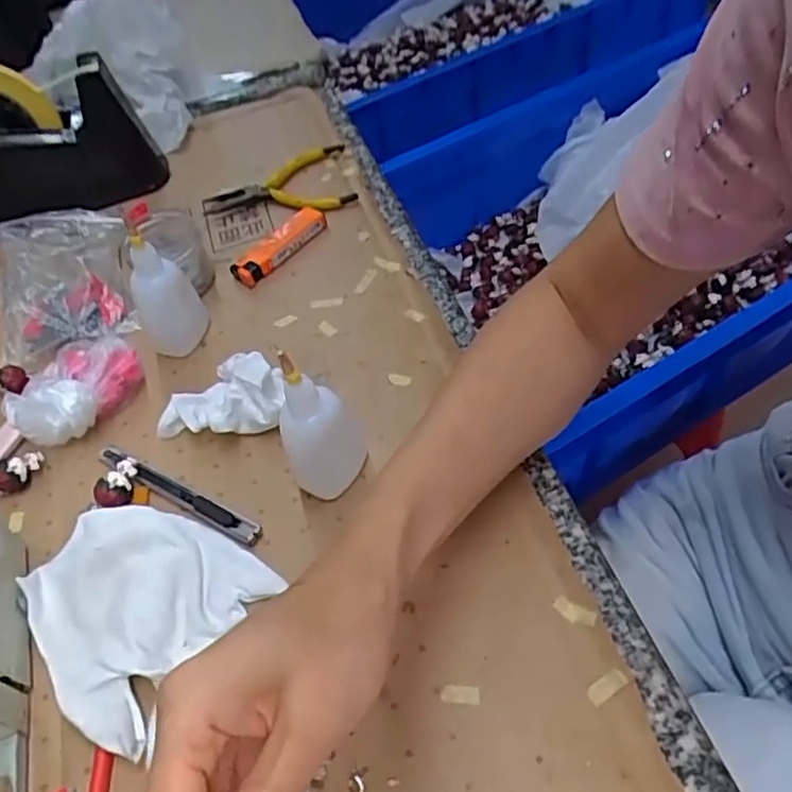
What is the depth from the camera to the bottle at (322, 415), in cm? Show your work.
Edge pixels: (281, 350), (333, 499)
True size across the line of sight ≈ 8.2 cm
Size in the image = √((333 − 281)² + (499 − 350)²) = 158 px
Focal length ≈ 680 px
Depth = focal length × true size / size in the image = 680 × 8.2 / 158 = 35.3 cm
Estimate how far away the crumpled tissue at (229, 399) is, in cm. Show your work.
Edge pixels: (167, 403), (285, 398)
True size across the line of sight ≈ 6.9 cm
Size in the image = √((285 − 167)² + (403 − 398)²) = 118 px
Depth = focal length × true size / size in the image = 680 × 6.9 / 118 = 39.8 cm
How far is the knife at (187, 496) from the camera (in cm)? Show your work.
Edge pixels: (101, 453), (259, 539)
True size across the line of sight ≈ 10.1 cm
Size in the image = √((259 − 101)² + (539 − 453)²) = 180 px
Depth = focal length × true size / size in the image = 680 × 10.1 / 180 = 38.2 cm
